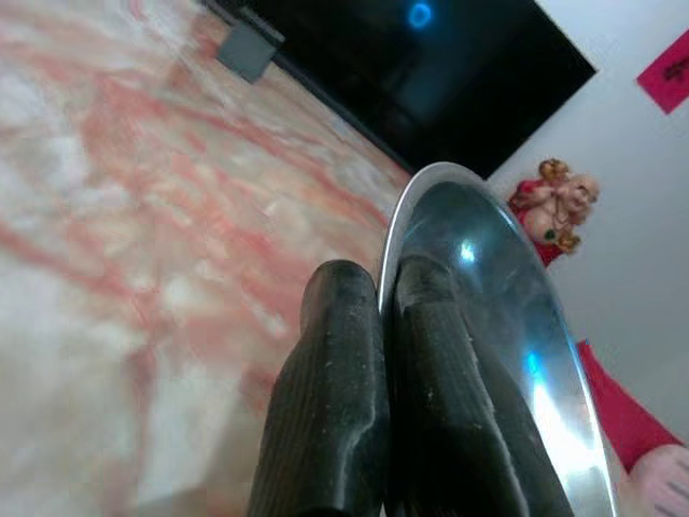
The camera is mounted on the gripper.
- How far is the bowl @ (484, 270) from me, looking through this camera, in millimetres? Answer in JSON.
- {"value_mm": 203}
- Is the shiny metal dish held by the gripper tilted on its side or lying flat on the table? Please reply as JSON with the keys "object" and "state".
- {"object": "metal dish", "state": "tilted on its side"}
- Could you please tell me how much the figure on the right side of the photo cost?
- I'm sorry, but the photo doesn't show what the figure cost, so I can't tell.
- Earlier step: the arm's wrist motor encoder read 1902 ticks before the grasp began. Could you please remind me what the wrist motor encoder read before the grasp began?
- The wrist motor encoder read 1902 ticks before the grasp began.
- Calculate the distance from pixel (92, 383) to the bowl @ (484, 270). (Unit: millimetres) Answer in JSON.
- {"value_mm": 179}
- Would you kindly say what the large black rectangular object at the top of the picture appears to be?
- It appears to be a flat screen, such as a monitor or television.
